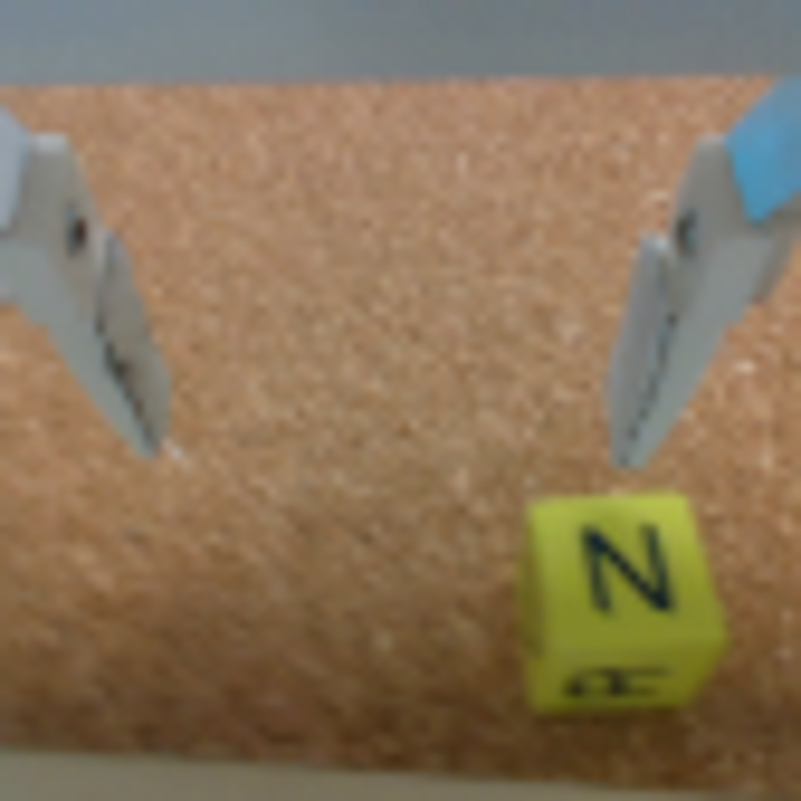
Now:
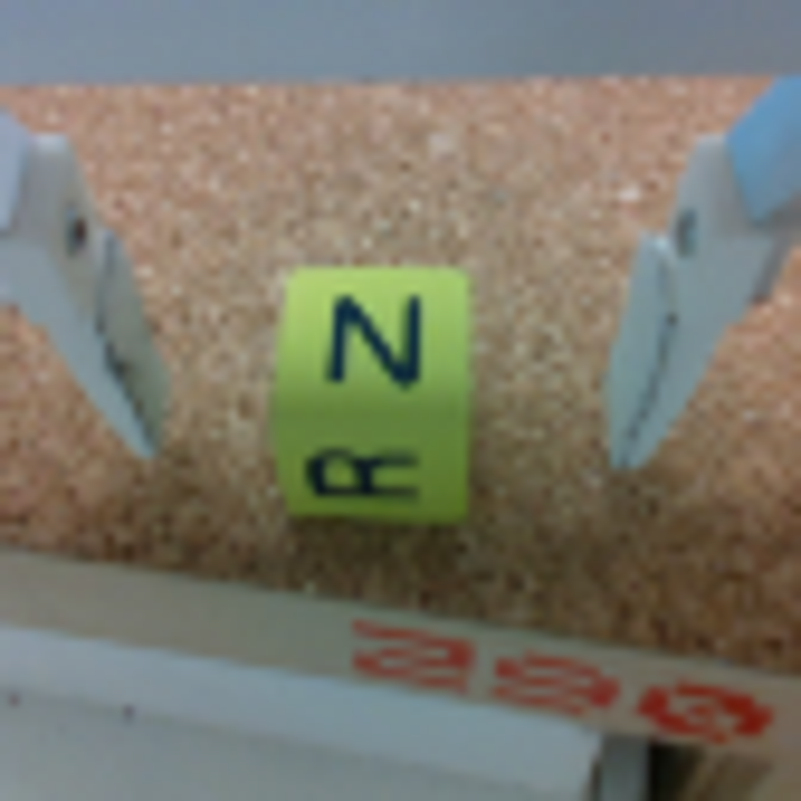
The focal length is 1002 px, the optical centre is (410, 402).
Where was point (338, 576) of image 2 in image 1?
[590, 766]
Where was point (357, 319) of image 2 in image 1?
[605, 549]
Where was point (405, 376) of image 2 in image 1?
[661, 603]
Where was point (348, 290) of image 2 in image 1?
[588, 521]
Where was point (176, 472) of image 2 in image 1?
[422, 674]
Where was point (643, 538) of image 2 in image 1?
out of view
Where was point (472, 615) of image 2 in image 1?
[712, 792]
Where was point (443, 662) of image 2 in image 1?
out of view
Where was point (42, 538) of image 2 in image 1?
[322, 751]
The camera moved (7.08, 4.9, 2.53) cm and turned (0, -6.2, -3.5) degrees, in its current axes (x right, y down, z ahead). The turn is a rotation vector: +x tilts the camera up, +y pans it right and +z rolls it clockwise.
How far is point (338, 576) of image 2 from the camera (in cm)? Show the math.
Same point in image 1: (590, 766)
Lens distortion: small
Without the rotation = (590, 766) rotated by (0, 6.2, 3.5) degrees = (681, 789)
Parallax in x = 681 - 338 = 343 px
Pixels from centre = 681 - 410 = 271 px
Depth = (focal length * move right - pixels from centre * move ahead) / parallax = (1002 * 7.08 - 271 * 2.53) / 343 = (7094.16 - 685.63) / 343 = 6408.53 / 343 = 18.7 cm
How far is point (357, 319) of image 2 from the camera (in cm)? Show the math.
Same point in image 1: (605, 549)
Lens distortion: small
Without the rotation = (605, 549) rotated by (0, 6.2, 3.5) degrees = (711, 568)
Parallax in x = 711 - 357 = 354 px
Pixels from centre = 711 - 410 = 301 px
Depth = (focal length * move right - pixels from centre * move ahead) / parallax = (1002 * 7.08 - 301 * 2.53) / 354 = (7094.16 - 761.53) / 354 = 6332.63 / 354 = 17.9 cm
